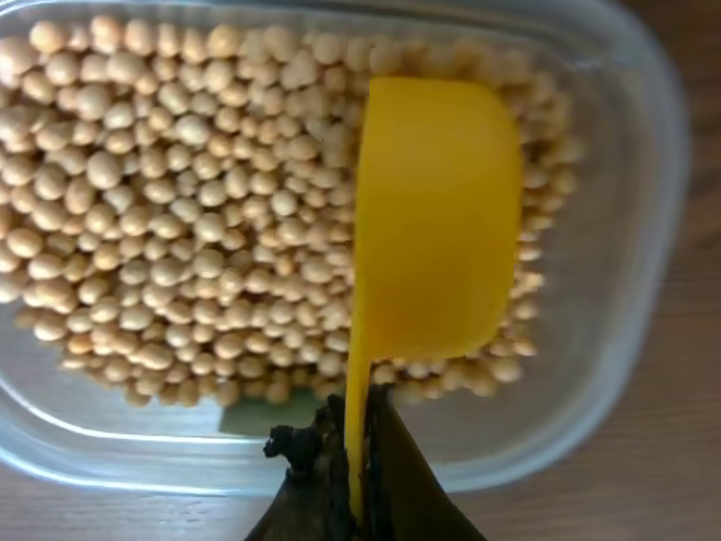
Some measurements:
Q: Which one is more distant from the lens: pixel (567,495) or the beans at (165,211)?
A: pixel (567,495)
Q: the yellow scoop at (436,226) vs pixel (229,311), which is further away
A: pixel (229,311)
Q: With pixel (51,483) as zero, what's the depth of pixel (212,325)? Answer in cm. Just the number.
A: -7.9
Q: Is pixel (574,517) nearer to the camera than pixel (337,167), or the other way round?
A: pixel (337,167)
